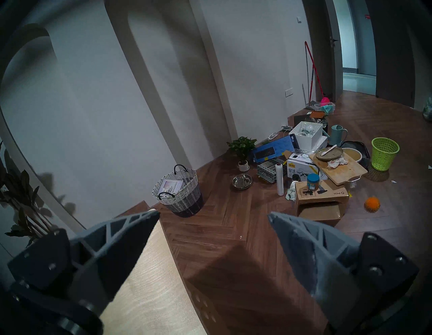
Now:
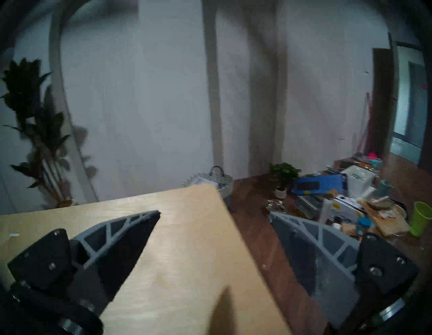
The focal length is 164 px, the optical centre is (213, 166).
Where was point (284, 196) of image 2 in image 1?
[247, 168]
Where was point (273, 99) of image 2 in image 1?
[212, 81]
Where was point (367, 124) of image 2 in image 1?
[313, 71]
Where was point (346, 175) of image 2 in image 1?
[294, 135]
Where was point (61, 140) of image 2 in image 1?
[34, 193]
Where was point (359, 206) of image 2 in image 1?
[311, 161]
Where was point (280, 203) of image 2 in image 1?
[244, 175]
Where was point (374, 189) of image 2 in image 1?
[327, 137]
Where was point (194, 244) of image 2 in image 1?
[143, 265]
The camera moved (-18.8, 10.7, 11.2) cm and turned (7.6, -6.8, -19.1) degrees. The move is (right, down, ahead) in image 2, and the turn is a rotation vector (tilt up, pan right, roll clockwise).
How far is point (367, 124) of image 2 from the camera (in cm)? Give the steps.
In image 1: (313, 71)
Lens distortion: too large to triangulate
Depth by eye ≈ 223.2 cm
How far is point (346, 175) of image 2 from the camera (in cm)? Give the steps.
In image 1: (294, 135)
Lens distortion: too large to triangulate
Depth by eye ≈ 122.3 cm
